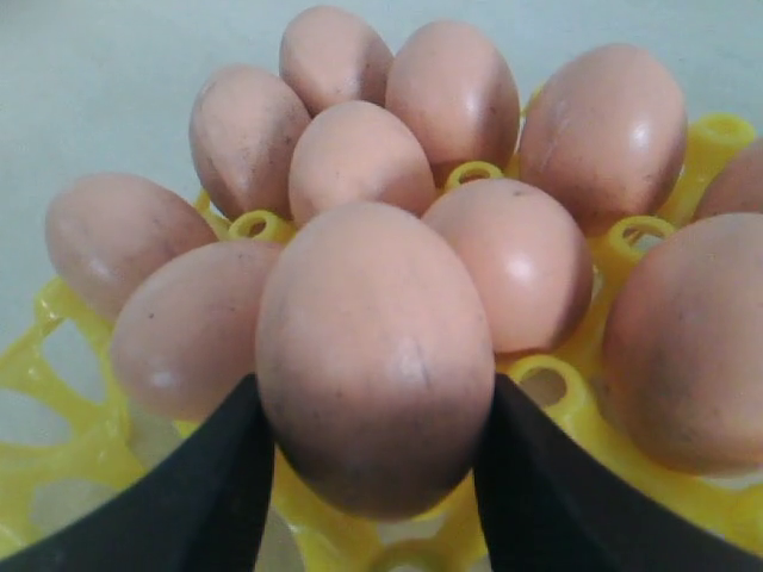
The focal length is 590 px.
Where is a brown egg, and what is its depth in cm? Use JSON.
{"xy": [374, 352], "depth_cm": 9.0}
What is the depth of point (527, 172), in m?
0.162
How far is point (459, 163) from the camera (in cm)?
17.7
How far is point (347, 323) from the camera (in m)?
0.091
